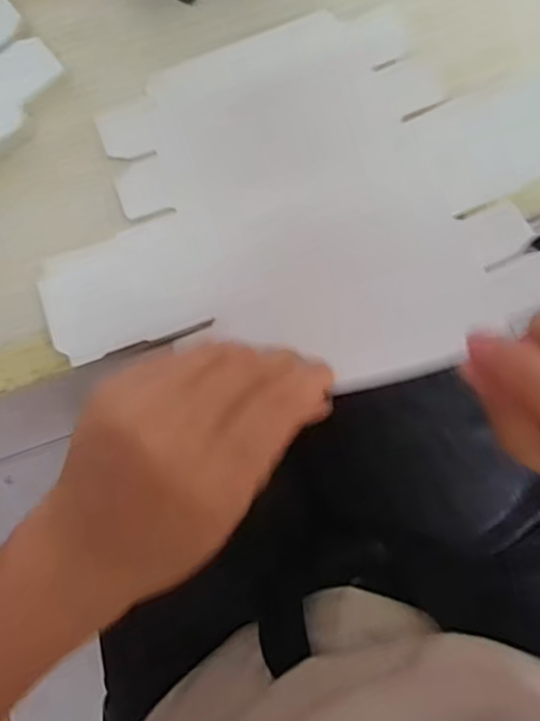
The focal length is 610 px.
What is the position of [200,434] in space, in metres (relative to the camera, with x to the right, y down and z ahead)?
(-0.022, 0.021, 0.199)

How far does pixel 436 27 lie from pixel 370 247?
0.113 meters

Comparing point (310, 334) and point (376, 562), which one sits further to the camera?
point (376, 562)

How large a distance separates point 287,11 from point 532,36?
120mm

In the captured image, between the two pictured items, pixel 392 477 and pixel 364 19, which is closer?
pixel 364 19

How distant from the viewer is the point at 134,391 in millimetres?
208

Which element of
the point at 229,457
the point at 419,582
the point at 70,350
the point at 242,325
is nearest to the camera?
the point at 229,457

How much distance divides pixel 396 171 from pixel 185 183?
105 millimetres

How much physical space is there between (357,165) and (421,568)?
245 millimetres

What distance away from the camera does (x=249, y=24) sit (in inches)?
10.96

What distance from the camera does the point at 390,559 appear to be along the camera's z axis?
1.337 feet

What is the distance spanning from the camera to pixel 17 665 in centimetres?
25.4

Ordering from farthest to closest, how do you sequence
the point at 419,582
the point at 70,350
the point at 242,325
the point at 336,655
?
the point at 419,582, the point at 336,655, the point at 242,325, the point at 70,350

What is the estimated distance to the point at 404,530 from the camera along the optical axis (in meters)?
0.409

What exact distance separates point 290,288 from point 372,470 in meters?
0.162

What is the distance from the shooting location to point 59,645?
249 mm

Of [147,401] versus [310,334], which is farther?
[310,334]

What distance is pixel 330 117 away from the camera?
28.7cm

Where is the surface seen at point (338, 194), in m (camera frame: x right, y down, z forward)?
(0.035, -0.085, 0.301)

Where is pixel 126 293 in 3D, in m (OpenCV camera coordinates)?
(-0.065, -0.032, 0.274)

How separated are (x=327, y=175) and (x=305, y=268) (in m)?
0.049

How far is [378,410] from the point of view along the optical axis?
1.384ft

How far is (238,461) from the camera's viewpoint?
7.98 inches
